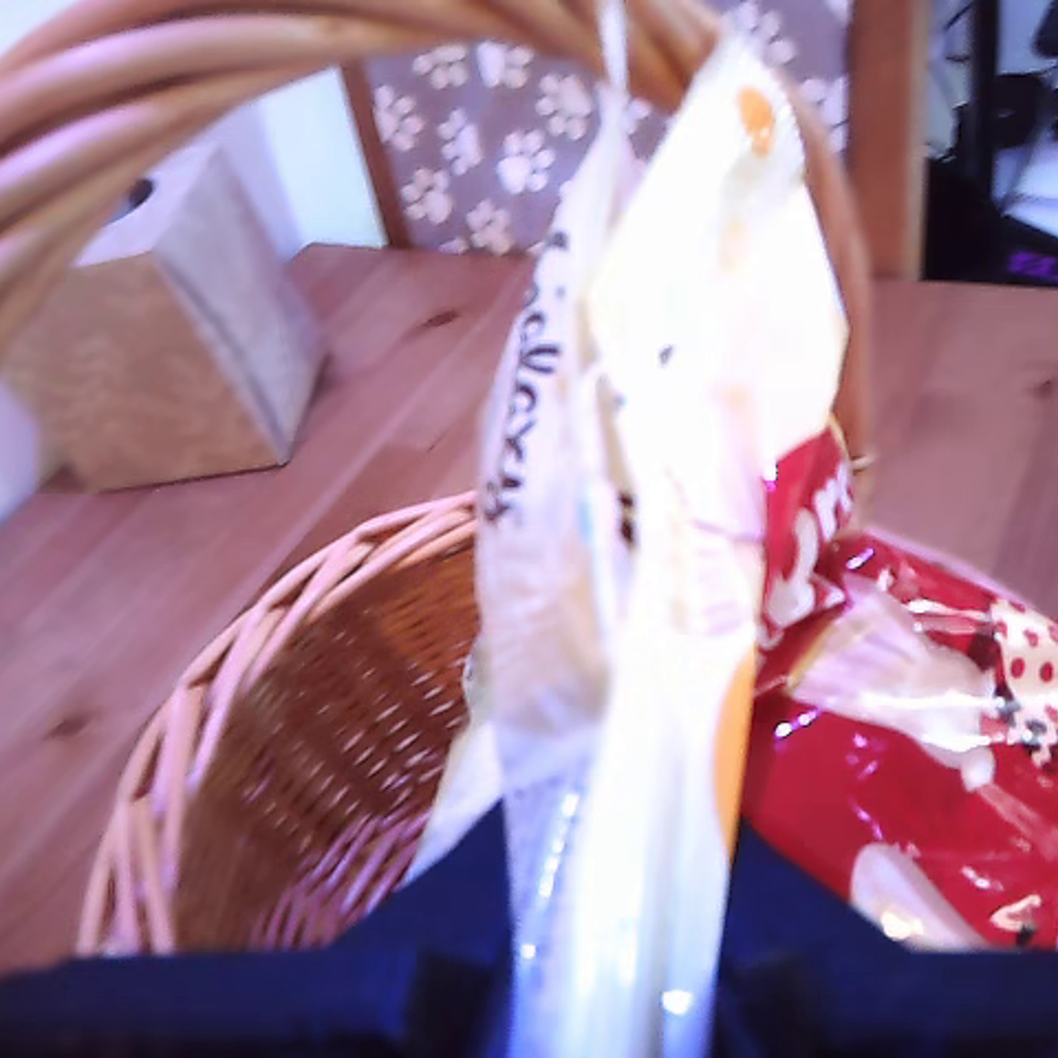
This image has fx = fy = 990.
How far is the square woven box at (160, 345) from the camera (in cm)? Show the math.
True span ≈ 13.4 cm
Edge pixels: (34, 411), (287, 280)
Span in pixels = √((287 − 34)² + (411 − 280)²) = 285 px
Distance = focal length × true span ÷ span in pixels = 990 × 13.4 ÷ 285 = 46.5 cm
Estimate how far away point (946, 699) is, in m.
0.143
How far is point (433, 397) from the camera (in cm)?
50.4
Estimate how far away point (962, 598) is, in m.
0.152
